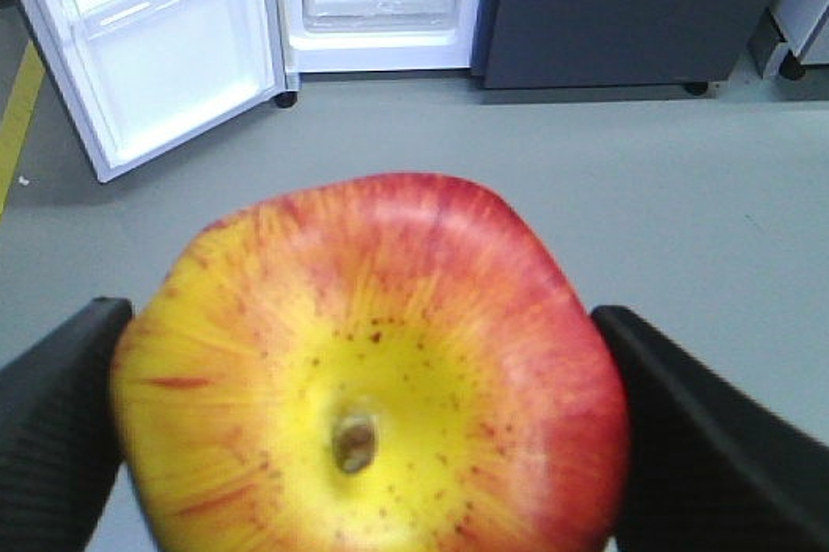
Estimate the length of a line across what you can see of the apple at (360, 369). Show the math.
Real size ≈ 6.4 cm
Opposite edges: (112, 369), (615, 369)
Size in pixels = 615 − 112 = 503 px
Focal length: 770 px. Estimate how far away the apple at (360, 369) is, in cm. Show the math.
Depth = focal length × real size ÷ size in pixels = 770 × 6.4 ÷ 503 = 9.8 cm
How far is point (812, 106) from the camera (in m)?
1.517
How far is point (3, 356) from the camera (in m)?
1.202
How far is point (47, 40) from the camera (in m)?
1.078
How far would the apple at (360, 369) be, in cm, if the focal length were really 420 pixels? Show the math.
Depth = focal length × real size ÷ size in pixels = 420 × 6.4 ÷ 503 = 5.3 cm
